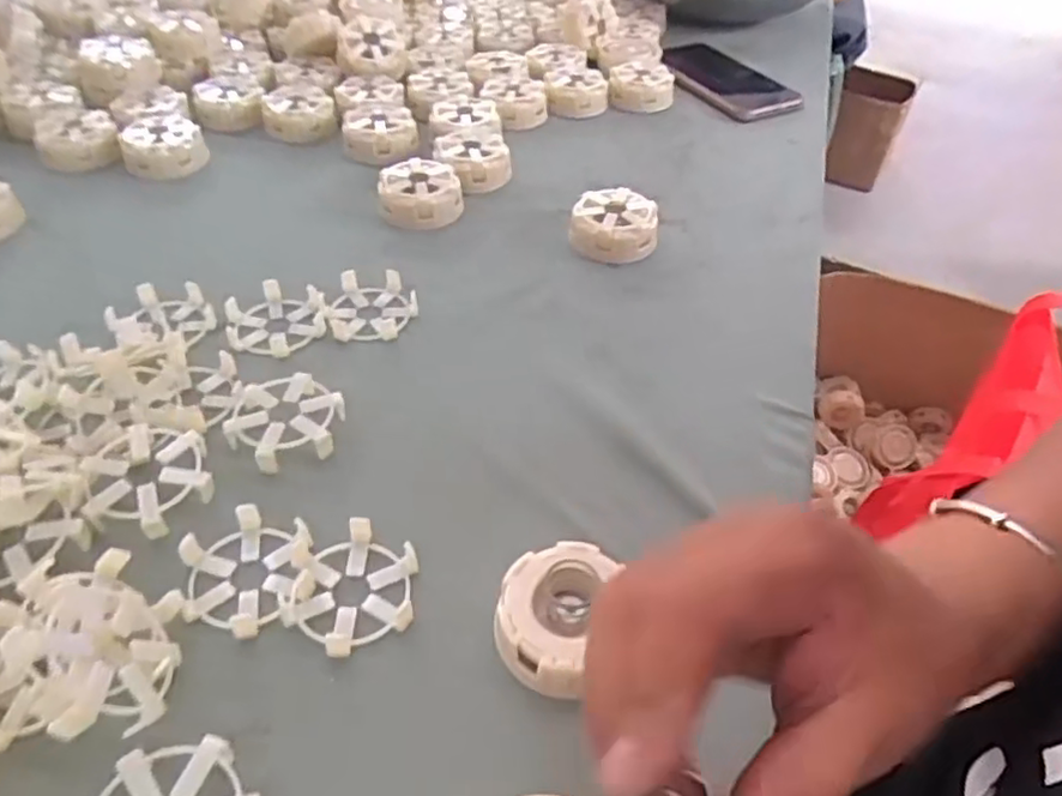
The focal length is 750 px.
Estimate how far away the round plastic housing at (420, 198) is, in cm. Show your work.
Edges: (377, 193), (463, 193)
Physical size ≈ 6.4 cm
Apparent size = 463 − 377 = 86 px
Depth = focal length × physical size / apparent size = 750 × 6.4 / 86 = 55.8 cm
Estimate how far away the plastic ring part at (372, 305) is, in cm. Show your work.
Edges: (327, 308), (418, 307)
Physical size ≈ 5.8 cm
Apparent size = √((418 − 327)² + (308 − 307)²) = 91 px
Depth = focal length × physical size / apparent size = 750 × 5.8 / 91 = 47.8 cm
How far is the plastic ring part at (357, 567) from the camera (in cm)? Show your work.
Edges: (350, 518), (349, 655)
Physical size ≈ 6.0 cm
Apparent size = √((350 − 349)² + (655 − 518)²) = 137 px
Depth = focal length × physical size / apparent size = 750 × 6.0 / 137 = 32.8 cm
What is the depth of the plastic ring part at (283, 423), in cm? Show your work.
Edges: (224, 420), (343, 420)
Physical size ≈ 6.3 cm
Apparent size = 343 − 224 = 119 px
Depth = focal length × physical size / apparent size = 750 × 6.3 / 119 = 39.7 cm
